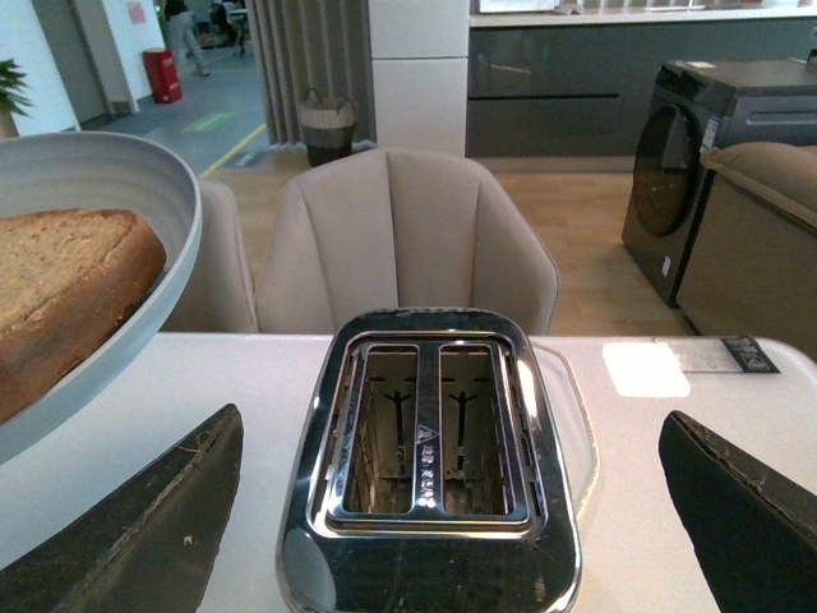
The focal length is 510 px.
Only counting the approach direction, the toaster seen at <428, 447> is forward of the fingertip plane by 143 mm.
